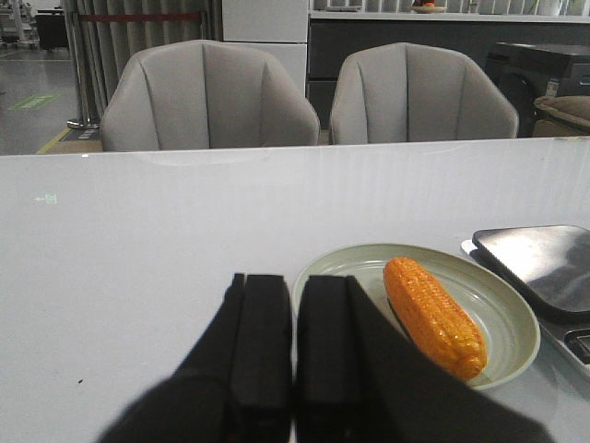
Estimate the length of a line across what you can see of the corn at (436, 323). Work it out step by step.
Physical span ≈ 12.1 cm
Edge pixels: (385, 265), (479, 372)
Apparent span = sqrt((479 - 385)^2 + (372 - 265)^2) = 142 px
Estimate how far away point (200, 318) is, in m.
0.401
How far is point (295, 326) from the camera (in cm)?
37.0
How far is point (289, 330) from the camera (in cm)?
9.0
